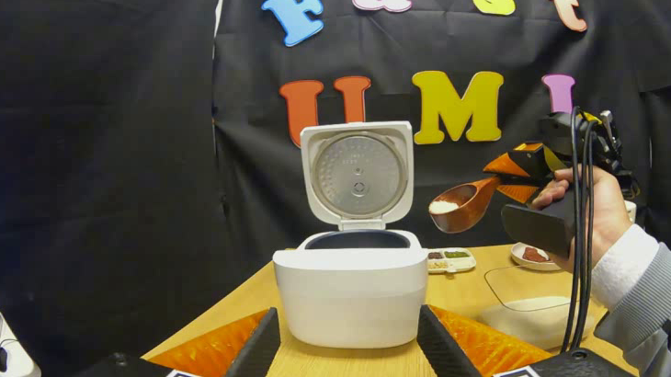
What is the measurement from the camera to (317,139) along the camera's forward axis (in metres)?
0.565

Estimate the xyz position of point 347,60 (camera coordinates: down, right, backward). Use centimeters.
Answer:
(-49.1, 3.5, -90.6)

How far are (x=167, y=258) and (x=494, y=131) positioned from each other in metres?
1.175

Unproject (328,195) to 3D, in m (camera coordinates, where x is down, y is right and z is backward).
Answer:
(0.016, -0.015, -0.616)

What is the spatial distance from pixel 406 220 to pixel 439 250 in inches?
9.26

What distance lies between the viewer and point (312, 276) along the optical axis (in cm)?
34.7

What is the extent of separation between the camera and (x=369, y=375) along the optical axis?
1.008 ft

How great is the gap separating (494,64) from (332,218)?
808 millimetres

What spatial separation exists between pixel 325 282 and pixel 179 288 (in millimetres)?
701

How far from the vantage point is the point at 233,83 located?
946 millimetres

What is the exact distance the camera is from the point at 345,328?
14.11 inches

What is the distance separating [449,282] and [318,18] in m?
1.030

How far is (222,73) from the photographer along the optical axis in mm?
939

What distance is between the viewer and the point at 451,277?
60.9cm

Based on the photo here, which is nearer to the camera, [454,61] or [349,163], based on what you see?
[349,163]

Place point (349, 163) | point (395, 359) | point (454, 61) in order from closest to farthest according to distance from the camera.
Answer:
point (395, 359)
point (349, 163)
point (454, 61)

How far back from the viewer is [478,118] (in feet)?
2.924

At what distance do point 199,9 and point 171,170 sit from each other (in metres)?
0.683

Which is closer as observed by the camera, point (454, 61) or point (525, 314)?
point (525, 314)

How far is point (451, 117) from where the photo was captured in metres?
0.903

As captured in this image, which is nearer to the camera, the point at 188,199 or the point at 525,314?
the point at 525,314

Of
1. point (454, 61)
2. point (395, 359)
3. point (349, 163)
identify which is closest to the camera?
point (395, 359)

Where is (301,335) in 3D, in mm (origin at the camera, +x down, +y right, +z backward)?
(242, -53, -379)
